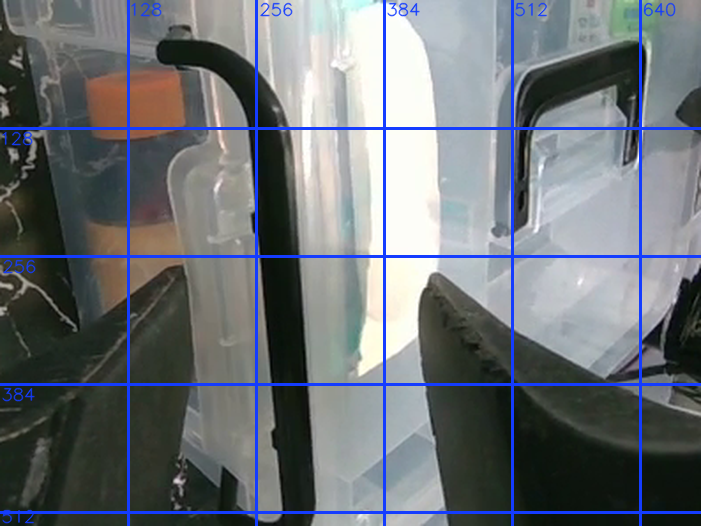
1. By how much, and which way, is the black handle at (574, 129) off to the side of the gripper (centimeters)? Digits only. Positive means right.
7.4
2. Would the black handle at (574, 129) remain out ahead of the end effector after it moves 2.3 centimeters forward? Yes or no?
yes
